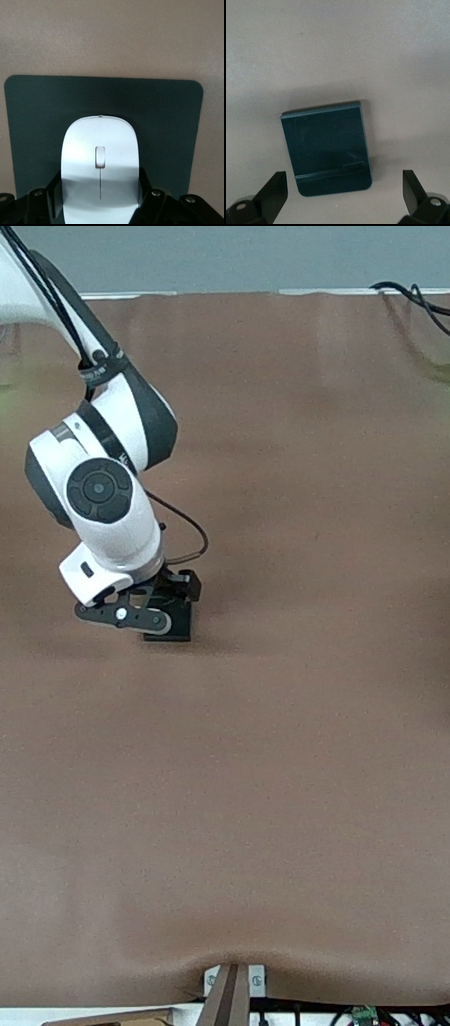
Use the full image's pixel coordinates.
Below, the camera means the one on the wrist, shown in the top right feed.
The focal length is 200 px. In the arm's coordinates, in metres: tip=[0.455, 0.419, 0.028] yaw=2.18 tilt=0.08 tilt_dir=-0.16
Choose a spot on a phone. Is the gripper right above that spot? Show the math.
Phone: pixel (329, 148)
Where the gripper would land: (346, 168)
Offset right in the image ≈ -0.014 m
Offset up in the image ≈ 0.020 m
Image right, in the arm's axes = (cos(yaw), sin(yaw)) = (cos(2.18), sin(2.18)) = (-0.572, 0.820)
Image up, in the arm's axes = (-sin(yaw), cos(yaw)) = (-0.820, -0.572)
Move = offset right × image right + offset up × image up = -0.014 × (-0.572, 0.820) + 0.020 × (-0.820, -0.572) = (-0.008, -0.023) m
Target = tip + move = (0.455, 0.419) + (-0.008, -0.023) = (0.447, 0.396) m
Length of the move = √((-0.008)² + (-0.023)²) = 0.024 m
Lined up (within 0.02 m)? 0.024 ≥ 0.02, so no
